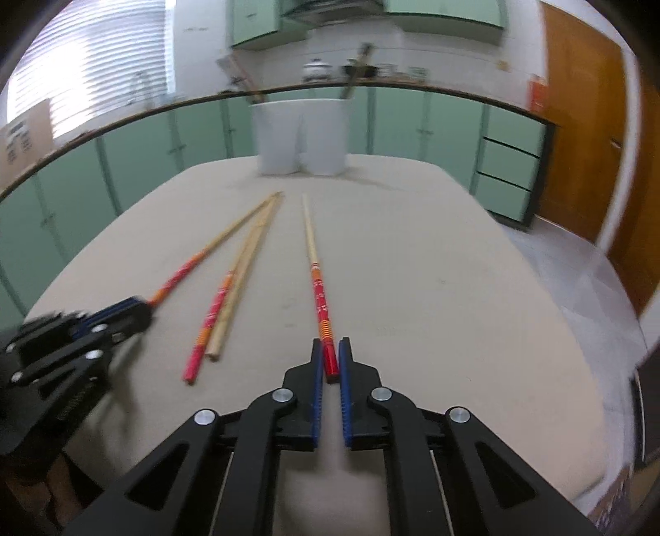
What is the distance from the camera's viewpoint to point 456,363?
122 millimetres

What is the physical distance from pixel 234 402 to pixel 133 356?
0.083 m

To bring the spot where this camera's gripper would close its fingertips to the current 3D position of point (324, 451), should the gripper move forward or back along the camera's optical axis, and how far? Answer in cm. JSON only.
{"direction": "back", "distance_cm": 3.8}

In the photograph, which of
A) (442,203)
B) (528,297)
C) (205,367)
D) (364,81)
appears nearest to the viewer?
(205,367)

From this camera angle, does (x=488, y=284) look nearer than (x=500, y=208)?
Yes

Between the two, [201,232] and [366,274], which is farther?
[201,232]

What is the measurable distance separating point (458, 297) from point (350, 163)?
1.154 feet

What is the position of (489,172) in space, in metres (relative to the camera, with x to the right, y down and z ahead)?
(0.979, -0.661, 1.227)

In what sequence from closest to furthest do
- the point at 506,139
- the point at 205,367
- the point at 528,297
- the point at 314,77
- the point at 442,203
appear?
the point at 205,367 < the point at 528,297 < the point at 442,203 < the point at 506,139 < the point at 314,77

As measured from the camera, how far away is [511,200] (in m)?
1.241

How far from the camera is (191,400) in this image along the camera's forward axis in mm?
106

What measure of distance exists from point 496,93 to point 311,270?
215.5 centimetres

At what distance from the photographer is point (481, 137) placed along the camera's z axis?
1.127m

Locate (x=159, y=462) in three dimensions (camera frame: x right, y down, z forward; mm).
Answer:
(-43, 46, 40)

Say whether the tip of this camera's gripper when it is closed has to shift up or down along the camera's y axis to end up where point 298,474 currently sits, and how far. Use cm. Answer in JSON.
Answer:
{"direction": "down", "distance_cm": 4.5}

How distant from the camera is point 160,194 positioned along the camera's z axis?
36.3 cm

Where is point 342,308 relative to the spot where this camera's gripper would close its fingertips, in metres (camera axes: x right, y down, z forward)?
(0.006, -0.019, 0.028)

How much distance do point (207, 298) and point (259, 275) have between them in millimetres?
42

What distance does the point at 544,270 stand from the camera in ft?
3.273

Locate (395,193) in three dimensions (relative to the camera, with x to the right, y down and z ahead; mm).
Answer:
(84, -113, 307)

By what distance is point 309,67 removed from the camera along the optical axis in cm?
148.8

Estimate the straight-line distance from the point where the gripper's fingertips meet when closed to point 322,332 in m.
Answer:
0.013

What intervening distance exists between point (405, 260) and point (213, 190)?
11.91 inches

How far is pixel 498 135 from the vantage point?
41.52 inches

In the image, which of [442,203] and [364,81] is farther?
[364,81]

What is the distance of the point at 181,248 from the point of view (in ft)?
0.711

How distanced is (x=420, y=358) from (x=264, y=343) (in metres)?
0.087
